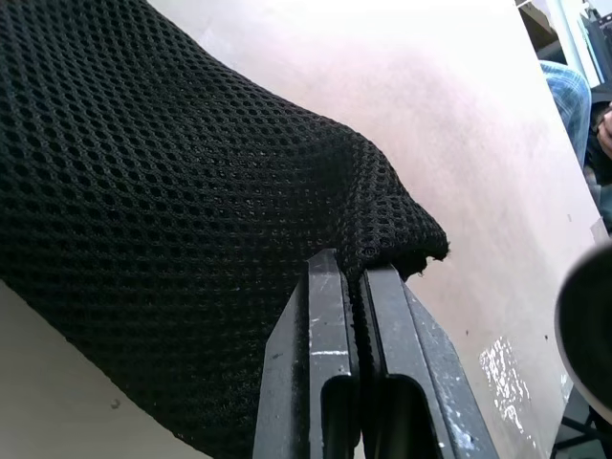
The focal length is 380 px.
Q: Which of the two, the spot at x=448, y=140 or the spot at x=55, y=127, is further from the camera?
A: The spot at x=448, y=140.
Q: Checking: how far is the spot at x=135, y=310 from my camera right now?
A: Approximately 8.8 centimeters.
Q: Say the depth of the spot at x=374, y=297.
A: Approximately 7.0 centimeters.
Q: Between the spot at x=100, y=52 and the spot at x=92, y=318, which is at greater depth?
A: The spot at x=100, y=52.
